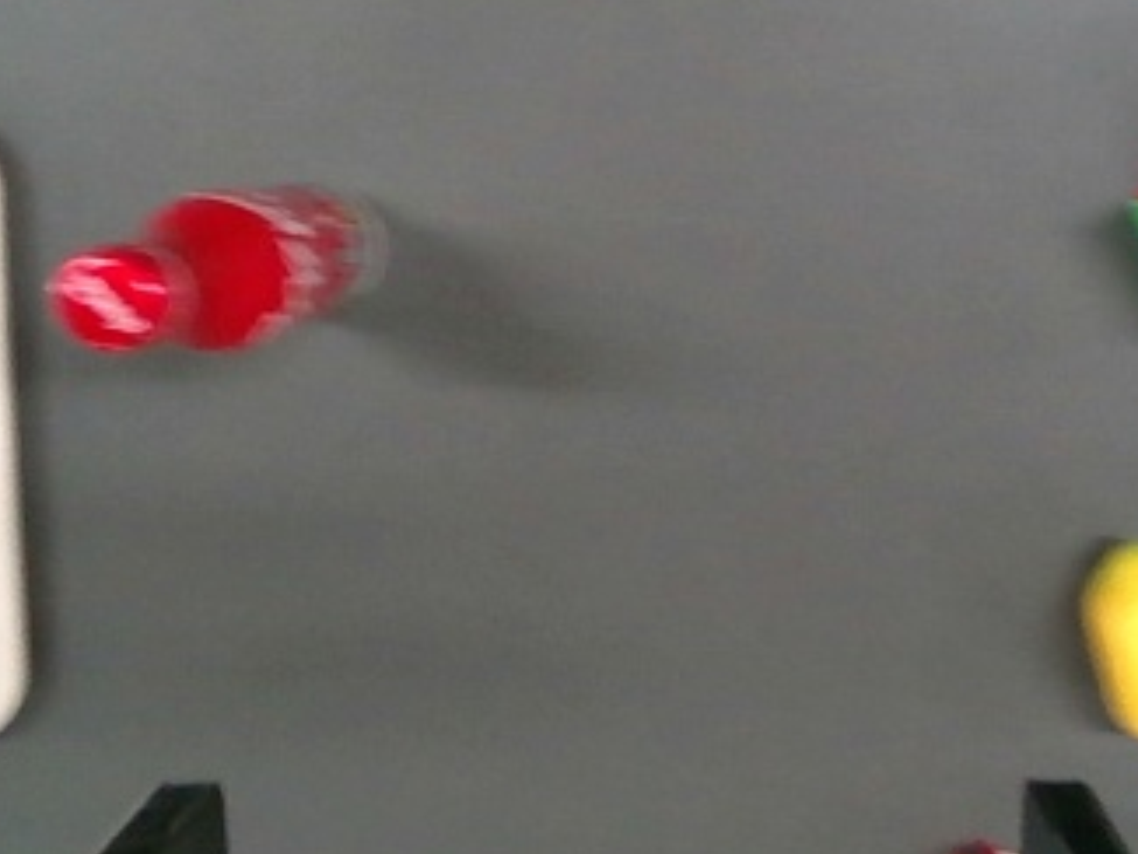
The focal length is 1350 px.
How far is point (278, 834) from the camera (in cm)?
57.1
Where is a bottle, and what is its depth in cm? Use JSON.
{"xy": [225, 271], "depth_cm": 37.8}
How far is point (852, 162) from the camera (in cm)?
53.6
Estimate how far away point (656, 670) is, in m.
0.56
